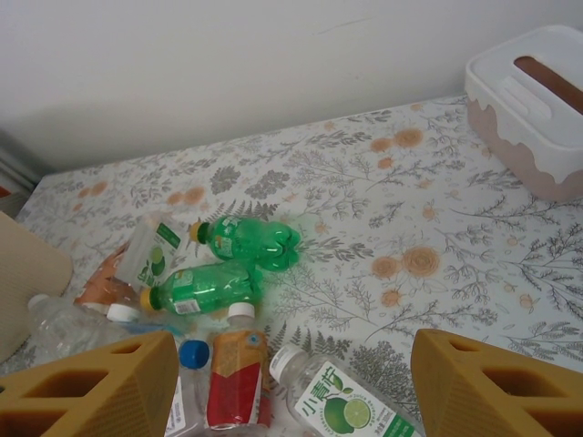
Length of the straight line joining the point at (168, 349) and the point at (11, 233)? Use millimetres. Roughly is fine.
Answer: 597 mm
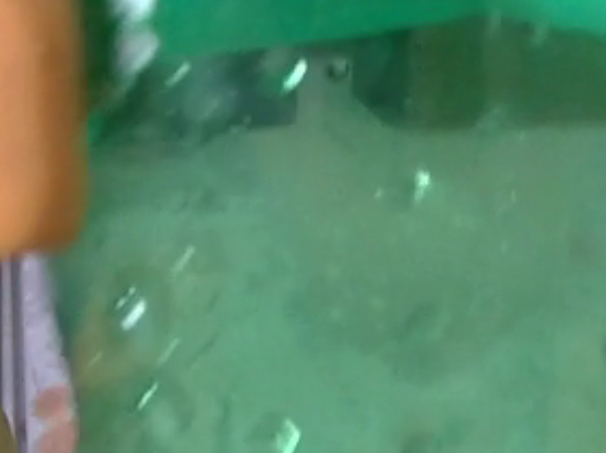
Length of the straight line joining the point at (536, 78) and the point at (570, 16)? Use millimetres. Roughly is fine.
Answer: 5 mm
